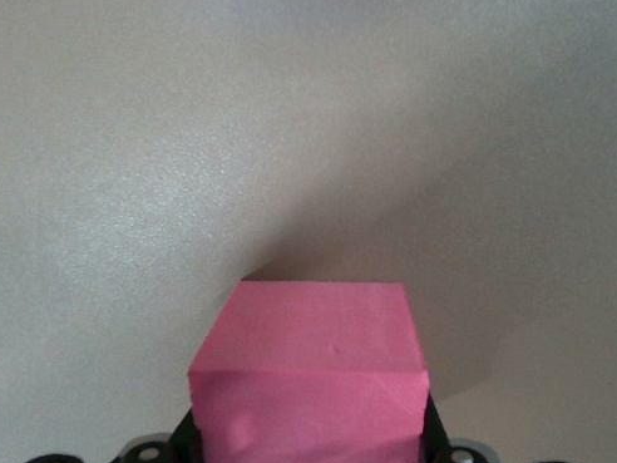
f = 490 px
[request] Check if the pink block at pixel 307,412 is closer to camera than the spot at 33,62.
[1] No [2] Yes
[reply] 2
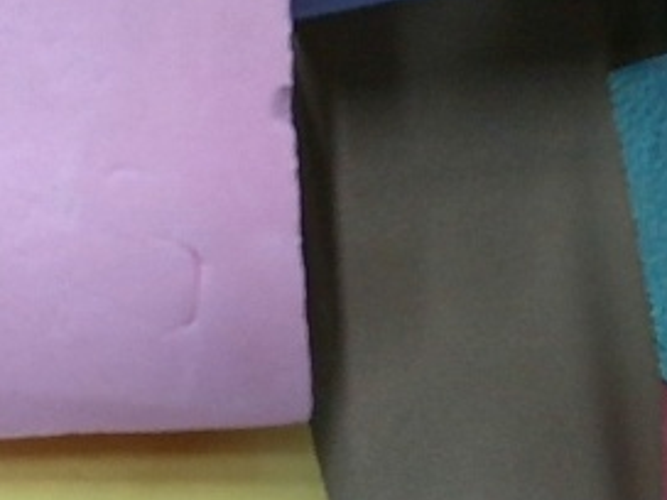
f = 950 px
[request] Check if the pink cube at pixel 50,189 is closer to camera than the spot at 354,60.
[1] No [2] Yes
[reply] 2
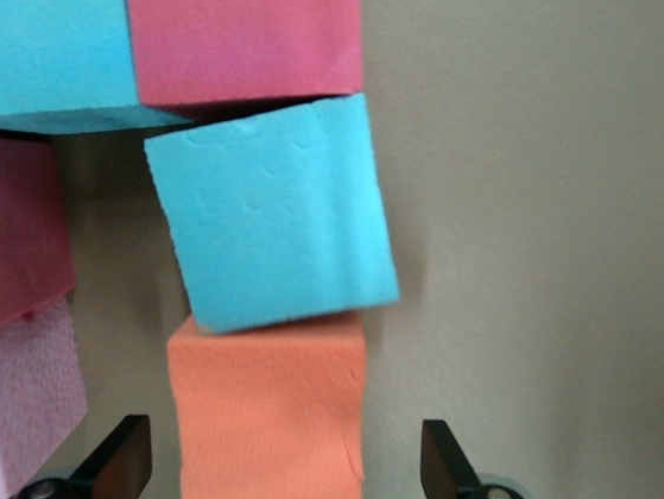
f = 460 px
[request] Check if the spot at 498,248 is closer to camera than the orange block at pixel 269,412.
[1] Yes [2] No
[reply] 2
